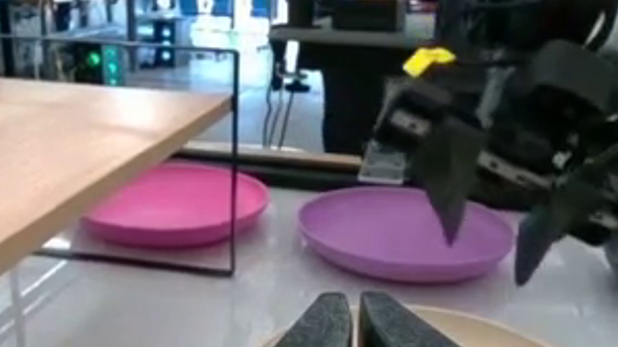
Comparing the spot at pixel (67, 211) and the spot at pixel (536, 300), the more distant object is the spot at pixel (536, 300).
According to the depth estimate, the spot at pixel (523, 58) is 0.468 metres from the camera.
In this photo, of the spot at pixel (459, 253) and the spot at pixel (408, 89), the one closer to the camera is the spot at pixel (408, 89).
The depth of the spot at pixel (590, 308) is 0.523 metres.
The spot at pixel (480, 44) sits 0.520 metres from the camera.
